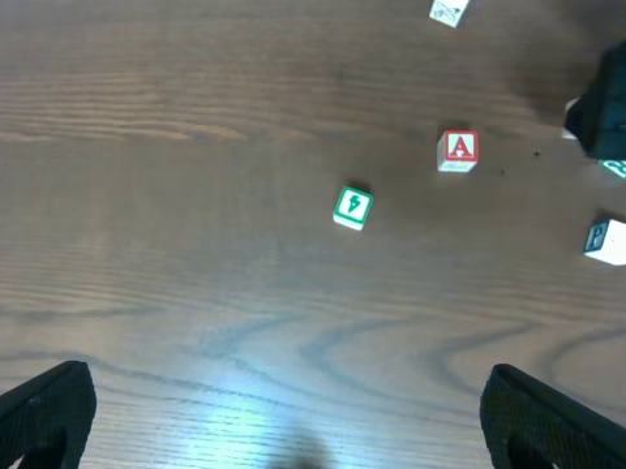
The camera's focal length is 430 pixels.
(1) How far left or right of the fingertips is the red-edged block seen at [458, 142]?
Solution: Right: 0.162 metres
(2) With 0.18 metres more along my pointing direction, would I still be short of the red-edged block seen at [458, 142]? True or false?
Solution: True
